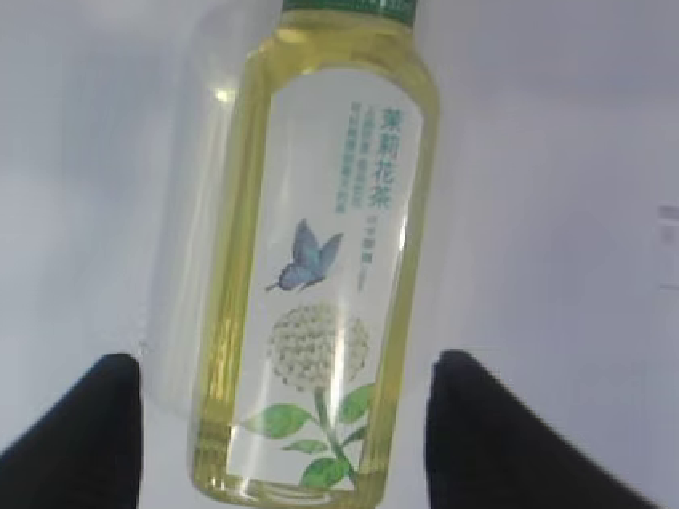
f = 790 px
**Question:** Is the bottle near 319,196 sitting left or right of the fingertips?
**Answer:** From what I can see, right.

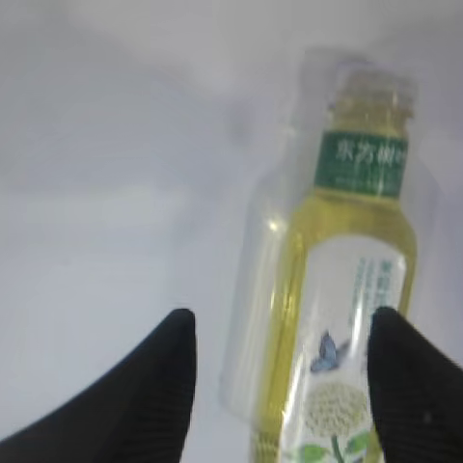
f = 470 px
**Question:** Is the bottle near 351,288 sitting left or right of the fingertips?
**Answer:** From what I can see, right.

